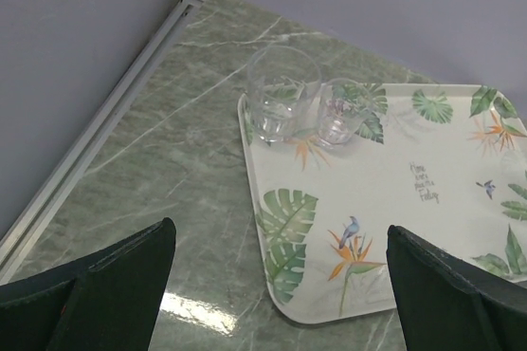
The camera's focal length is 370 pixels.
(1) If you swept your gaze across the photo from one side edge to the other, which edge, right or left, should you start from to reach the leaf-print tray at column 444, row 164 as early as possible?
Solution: right
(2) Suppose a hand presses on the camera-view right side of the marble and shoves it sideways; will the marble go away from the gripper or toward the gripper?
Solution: away from the gripper
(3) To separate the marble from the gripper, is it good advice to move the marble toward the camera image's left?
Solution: yes
